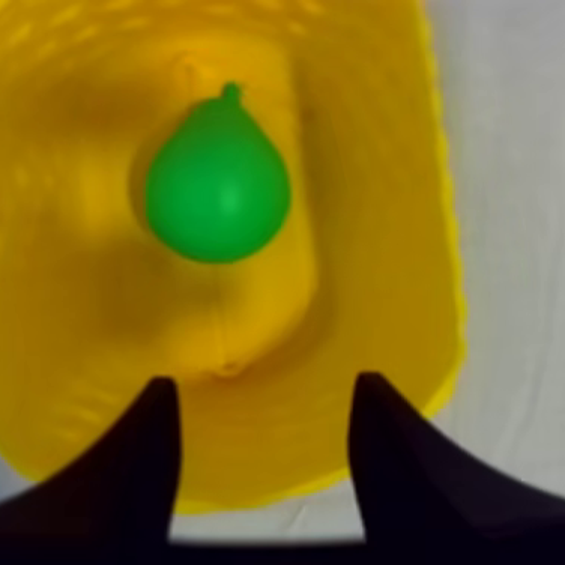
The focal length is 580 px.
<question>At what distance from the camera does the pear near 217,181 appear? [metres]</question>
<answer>0.239 m</answer>
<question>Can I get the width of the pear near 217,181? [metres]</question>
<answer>0.064 m</answer>
